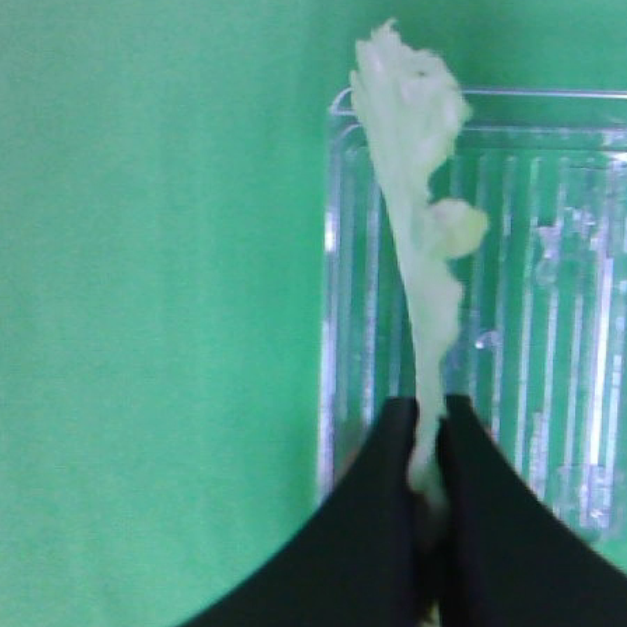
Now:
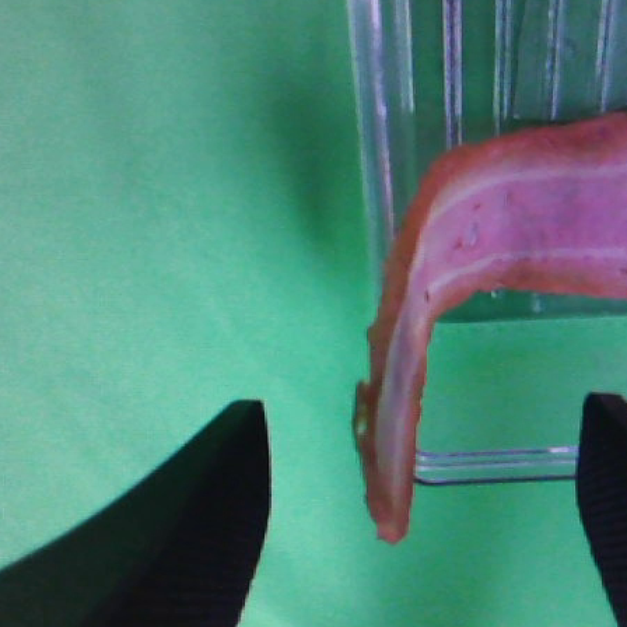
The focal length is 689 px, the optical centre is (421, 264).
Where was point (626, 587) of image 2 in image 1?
on the gripper
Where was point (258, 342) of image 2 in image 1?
[235, 564]
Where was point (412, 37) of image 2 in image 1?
[347, 383]
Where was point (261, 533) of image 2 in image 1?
on the gripper
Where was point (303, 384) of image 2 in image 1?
hidden
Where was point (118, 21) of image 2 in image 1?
[194, 371]
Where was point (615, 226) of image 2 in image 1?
hidden
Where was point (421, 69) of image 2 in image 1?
[351, 399]
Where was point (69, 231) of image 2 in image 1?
[134, 486]
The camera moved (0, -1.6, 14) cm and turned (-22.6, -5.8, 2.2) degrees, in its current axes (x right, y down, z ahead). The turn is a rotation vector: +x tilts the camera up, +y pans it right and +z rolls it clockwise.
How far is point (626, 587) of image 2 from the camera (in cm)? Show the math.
Same point in image 1: it moves with the camera, so can't triangulate
Depth by eye ≈ 10.0 cm
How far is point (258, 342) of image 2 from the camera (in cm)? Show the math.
Same point in image 1: (235, 564)
Lens distortion: small
Without the rotation = (235, 564) rotated by (22.6, 5.8, -2.2) degrees = (327, 277)
Shift in x = 327 − 258 = 69 px
Pixels from centre = 327 − 421 = -94 px
Depth = (focal length × move right − pixels from centre × move ahead) ÷ shift = (689 × 0 − (-94) × 14) ÷ 69 = (0 − (-1316)) ÷ 69 = 1316 ÷ 69 = 19.1 cm
